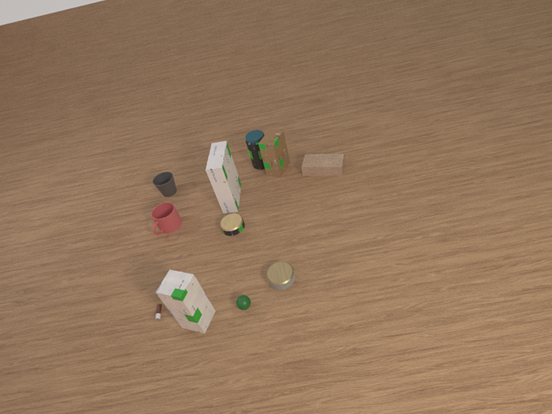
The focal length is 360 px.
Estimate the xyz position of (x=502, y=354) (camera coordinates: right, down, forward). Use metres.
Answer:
(0.530, 0.345, 0.850)

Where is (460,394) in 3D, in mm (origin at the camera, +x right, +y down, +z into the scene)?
(410, 417, 809)

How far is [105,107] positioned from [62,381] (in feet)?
5.744

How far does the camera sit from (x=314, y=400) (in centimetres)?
85.6

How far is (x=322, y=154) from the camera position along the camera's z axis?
1443mm

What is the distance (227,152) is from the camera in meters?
1.327

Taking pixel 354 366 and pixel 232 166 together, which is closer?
pixel 354 366

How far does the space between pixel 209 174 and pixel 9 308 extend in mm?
816

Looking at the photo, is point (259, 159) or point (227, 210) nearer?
point (227, 210)

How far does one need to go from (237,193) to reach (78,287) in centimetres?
63.6

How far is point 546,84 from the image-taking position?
157.8 cm

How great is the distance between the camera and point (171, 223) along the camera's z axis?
133.1 centimetres

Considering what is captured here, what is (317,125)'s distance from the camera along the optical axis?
168.5 cm

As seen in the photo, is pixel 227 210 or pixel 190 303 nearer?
pixel 190 303

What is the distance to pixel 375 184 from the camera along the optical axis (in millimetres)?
1334

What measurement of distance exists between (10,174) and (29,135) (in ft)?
1.370

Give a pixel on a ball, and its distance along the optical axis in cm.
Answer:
(243, 302), 103.7 cm

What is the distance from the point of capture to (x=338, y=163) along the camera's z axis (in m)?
1.386

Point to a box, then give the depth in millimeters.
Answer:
(323, 164), 1397 millimeters
